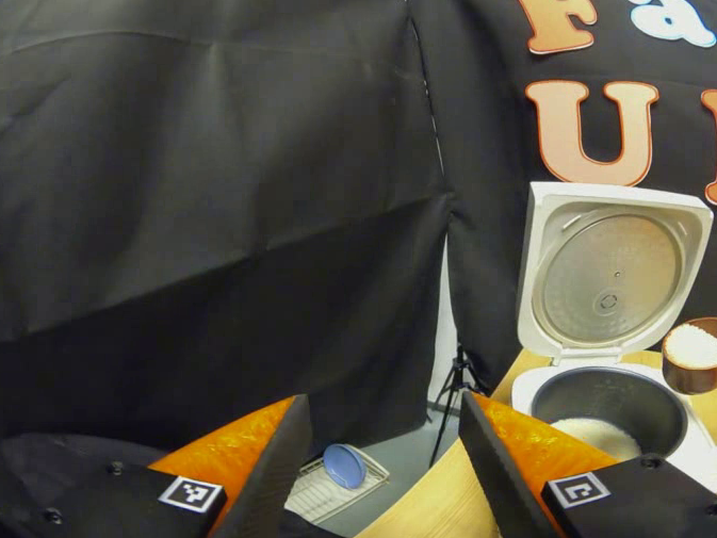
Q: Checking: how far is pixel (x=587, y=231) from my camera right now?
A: I'd estimate 32.3 cm.
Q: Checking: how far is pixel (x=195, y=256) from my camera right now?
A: I'd estimate 43.5 cm.
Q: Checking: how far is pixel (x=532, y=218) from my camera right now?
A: I'd estimate 33.3 cm.
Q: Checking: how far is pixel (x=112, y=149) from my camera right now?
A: I'd estimate 32.5 cm.
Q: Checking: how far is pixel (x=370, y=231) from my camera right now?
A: I'd estimate 77.0 cm.
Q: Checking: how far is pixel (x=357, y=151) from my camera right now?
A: I'd estimate 69.4 cm.
